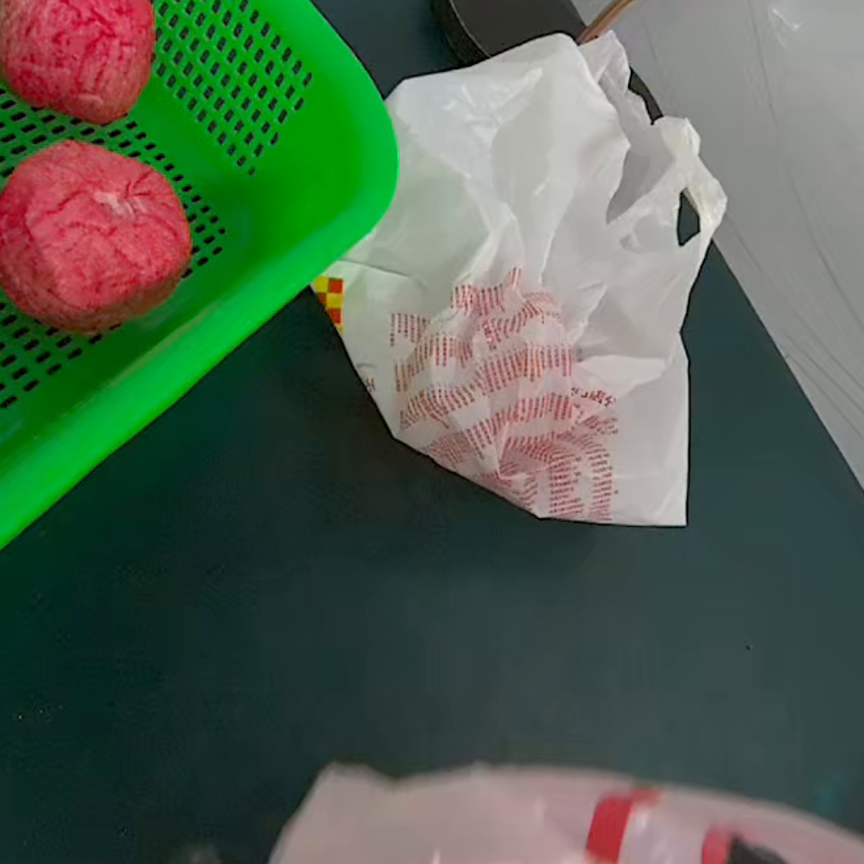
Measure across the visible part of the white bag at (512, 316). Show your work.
Actual span: about 24.7 cm
Endpoints: (490, 488), (550, 37)
Span in pixels = sqrt((550 - 490)^2 + (488 - 37)^2) = 455 px
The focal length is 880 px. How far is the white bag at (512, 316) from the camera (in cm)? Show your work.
Depth = focal length * actual span / span in pixels = 880 * 24.7 / 455 = 47.8 cm
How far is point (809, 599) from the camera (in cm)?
61.1
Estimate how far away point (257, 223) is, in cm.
44.8
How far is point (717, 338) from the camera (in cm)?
67.0
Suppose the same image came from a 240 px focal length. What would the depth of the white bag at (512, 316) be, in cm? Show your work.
Depth = focal length * actual span / span in pixels = 240 * 24.7 / 455 = 13.0 cm
